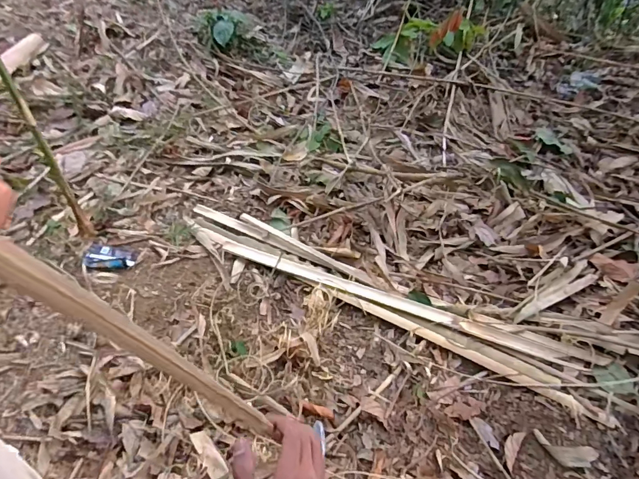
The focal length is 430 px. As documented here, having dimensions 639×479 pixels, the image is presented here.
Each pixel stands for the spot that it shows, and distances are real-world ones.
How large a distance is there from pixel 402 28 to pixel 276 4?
0.621 m

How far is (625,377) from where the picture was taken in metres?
0.814

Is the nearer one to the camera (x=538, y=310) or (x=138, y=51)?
(x=538, y=310)

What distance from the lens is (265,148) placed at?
1.234 meters

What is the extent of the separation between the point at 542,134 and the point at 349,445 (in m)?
1.151

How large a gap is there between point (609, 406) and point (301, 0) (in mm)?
1886

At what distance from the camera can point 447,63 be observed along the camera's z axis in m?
1.644

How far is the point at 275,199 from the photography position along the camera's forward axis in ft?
3.452

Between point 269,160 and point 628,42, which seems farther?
point 628,42

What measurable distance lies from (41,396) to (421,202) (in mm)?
894

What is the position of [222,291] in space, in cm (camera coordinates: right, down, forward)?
(-19.2, 10.3, 84.9)

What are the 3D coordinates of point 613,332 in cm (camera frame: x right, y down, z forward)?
(58.1, 18.5, 84.6)

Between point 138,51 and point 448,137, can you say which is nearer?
point 448,137

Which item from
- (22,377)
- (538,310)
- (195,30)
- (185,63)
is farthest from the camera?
(195,30)

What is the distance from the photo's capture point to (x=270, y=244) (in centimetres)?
94.9

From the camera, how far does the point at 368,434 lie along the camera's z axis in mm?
714

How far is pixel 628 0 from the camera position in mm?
1740

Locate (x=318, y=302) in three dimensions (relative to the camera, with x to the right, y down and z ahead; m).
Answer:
(-0.001, 0.123, 0.834)

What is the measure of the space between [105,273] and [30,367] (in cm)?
20.5

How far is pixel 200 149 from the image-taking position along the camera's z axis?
4.001ft

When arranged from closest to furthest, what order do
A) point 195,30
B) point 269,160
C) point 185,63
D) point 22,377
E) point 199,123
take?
point 22,377, point 269,160, point 199,123, point 185,63, point 195,30

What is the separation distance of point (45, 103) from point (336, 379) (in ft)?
3.785

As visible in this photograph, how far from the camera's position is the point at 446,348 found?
0.811 meters
